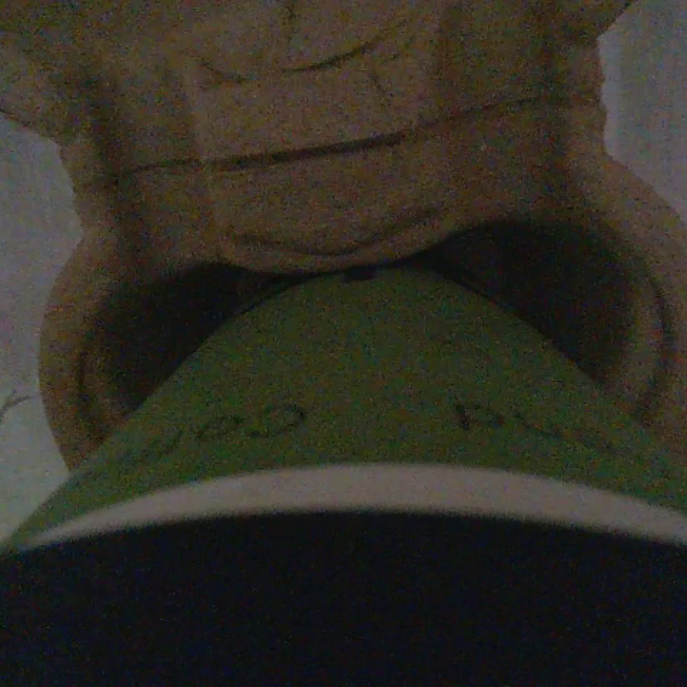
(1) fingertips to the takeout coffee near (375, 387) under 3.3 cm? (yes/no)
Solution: No
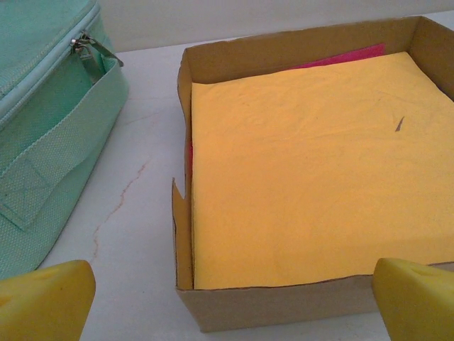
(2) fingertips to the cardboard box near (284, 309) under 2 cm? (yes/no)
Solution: No
